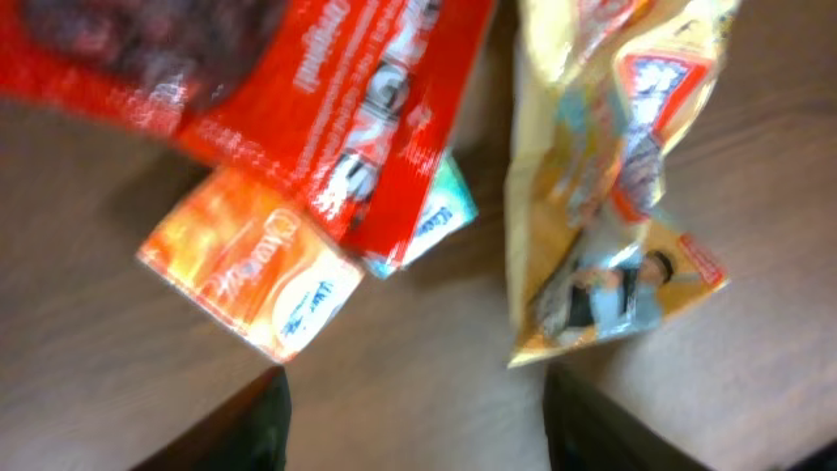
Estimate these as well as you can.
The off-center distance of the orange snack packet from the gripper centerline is 2.7 inches left.
